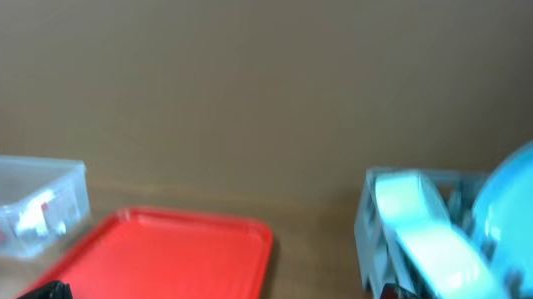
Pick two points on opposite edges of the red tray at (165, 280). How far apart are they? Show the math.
True span ≈ 30.8 cm
Edge pixels: (36, 284), (262, 284)
Apparent span = 262 − 36 = 226 px
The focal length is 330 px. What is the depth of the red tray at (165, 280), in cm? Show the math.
Depth = focal length × true span ÷ apparent span = 330 × 30.8 ÷ 226 = 45.0 cm
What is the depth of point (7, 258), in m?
0.516
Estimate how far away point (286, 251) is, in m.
0.504
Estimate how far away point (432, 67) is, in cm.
49.8
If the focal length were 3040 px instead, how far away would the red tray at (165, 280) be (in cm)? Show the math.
Depth = focal length × true span ÷ apparent span = 3040 × 30.8 ÷ 226 = 414.3 cm
